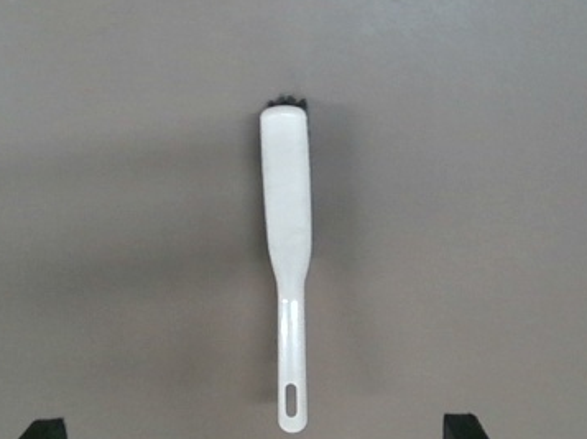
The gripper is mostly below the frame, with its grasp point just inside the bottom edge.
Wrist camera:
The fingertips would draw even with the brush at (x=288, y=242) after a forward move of 16in.
